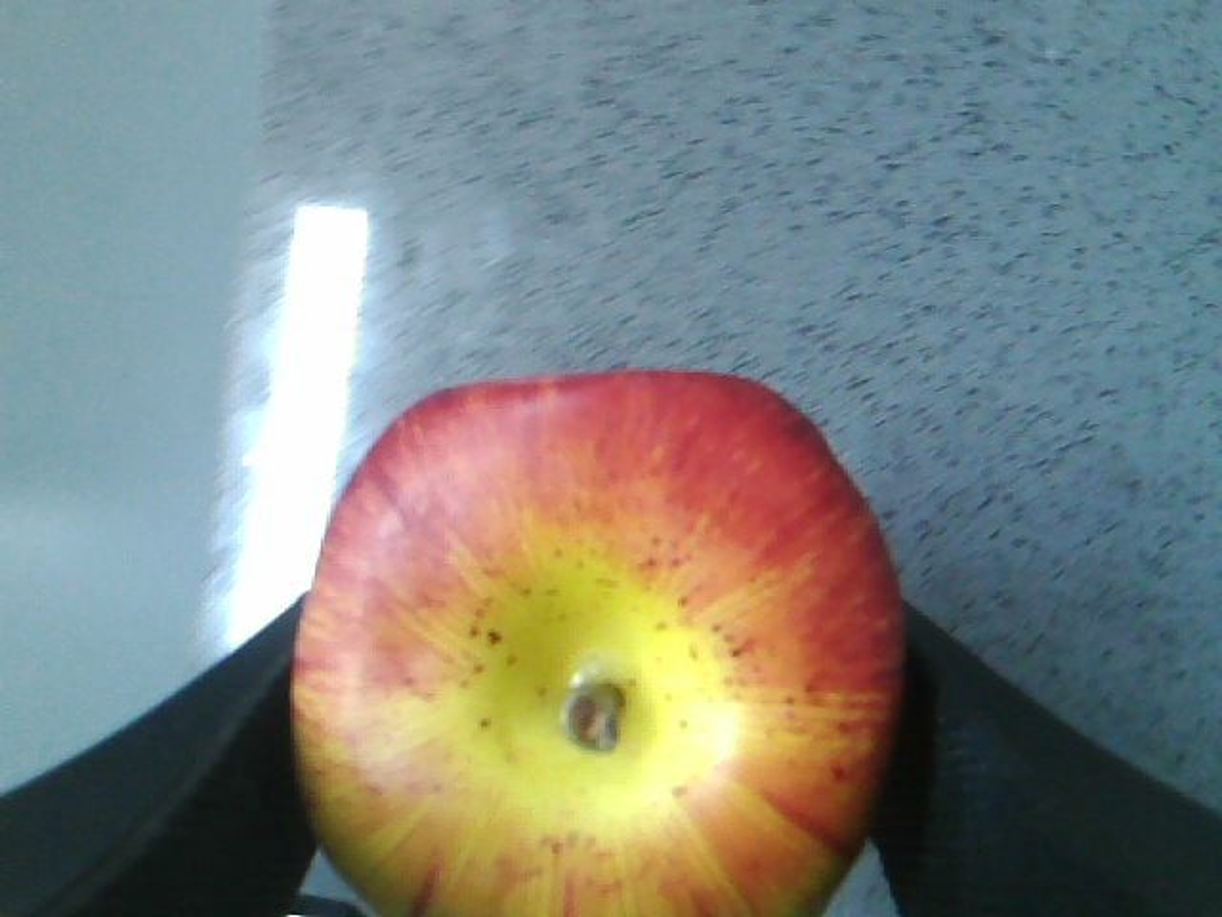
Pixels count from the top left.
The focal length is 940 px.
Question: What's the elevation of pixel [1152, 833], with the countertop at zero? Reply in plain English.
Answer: Its height is 18.7 cm.

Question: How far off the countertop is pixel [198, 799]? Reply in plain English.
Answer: Its height is 18.9 cm.

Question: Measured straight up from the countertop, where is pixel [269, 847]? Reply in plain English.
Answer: It's 17.5 cm up.

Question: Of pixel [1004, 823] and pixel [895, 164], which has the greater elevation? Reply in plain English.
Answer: Pixel [1004, 823] is higher.

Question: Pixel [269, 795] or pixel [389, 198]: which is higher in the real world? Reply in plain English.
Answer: Pixel [269, 795] is higher.

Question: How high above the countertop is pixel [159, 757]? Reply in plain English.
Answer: Its height is 18.5 cm.

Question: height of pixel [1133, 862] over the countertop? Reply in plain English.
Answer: Its height is 19.0 cm.

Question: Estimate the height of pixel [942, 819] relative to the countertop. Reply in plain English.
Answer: Its height is 16.9 cm.

